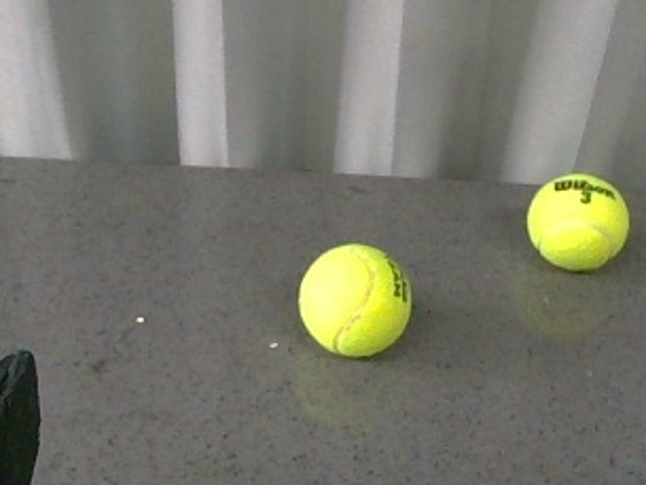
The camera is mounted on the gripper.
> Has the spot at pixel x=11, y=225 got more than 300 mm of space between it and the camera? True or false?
True
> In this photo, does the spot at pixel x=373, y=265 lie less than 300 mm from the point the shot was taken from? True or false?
False
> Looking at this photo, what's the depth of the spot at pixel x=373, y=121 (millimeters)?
Roughly 690 mm from the viewpoint.
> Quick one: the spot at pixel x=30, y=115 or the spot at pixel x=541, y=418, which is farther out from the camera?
The spot at pixel x=30, y=115 is further away.
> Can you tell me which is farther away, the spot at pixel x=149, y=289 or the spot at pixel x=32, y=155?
the spot at pixel x=32, y=155
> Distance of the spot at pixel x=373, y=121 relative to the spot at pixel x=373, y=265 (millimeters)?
Roughly 230 mm in a straight line.
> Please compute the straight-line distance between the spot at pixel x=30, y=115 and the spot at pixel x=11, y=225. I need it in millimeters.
~117 mm
